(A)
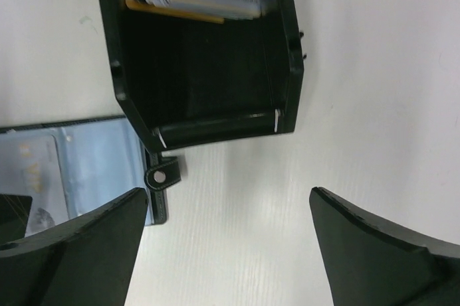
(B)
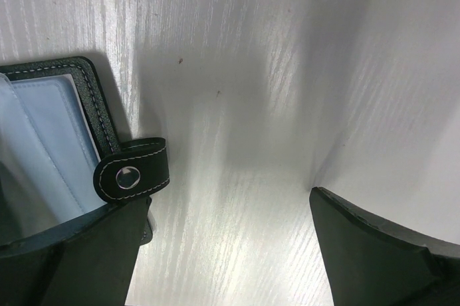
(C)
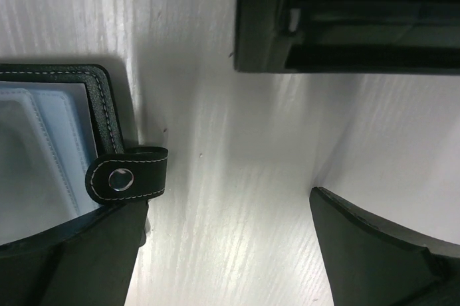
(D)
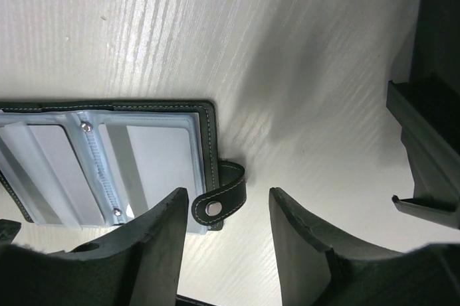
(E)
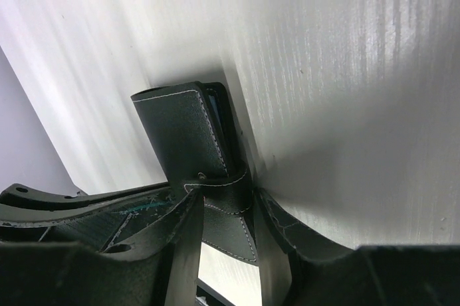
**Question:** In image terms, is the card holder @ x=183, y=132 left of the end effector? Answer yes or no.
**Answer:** Yes

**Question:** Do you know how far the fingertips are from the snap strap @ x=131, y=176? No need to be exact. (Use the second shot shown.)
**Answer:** About 5cm straight-line.

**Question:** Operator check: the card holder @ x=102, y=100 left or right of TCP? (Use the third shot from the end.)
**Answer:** I'm going with left.

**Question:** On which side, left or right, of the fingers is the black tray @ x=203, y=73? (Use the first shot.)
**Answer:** Left for the black tray @ x=203, y=73.

